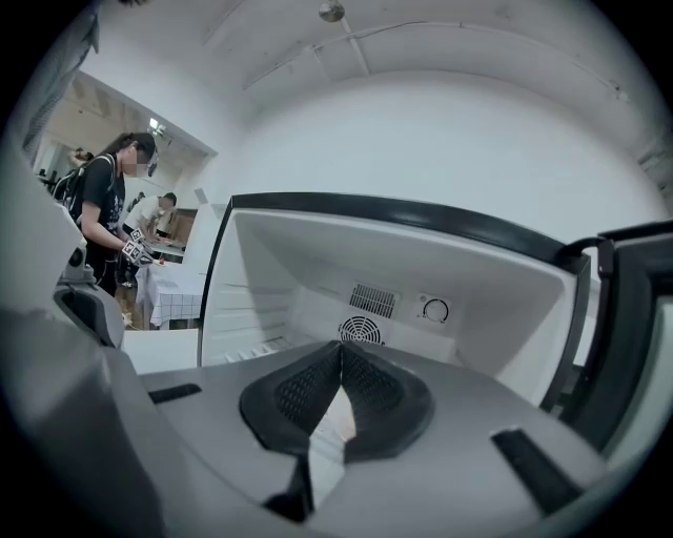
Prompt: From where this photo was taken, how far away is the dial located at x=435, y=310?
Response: about 0.26 meters

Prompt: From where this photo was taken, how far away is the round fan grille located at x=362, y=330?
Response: about 0.30 meters

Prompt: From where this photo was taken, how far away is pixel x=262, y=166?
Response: about 1.24 meters

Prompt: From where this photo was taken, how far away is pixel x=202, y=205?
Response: about 1.58 meters

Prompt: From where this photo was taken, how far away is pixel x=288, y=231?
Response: about 0.20 meters

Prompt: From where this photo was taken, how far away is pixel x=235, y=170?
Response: about 1.45 meters

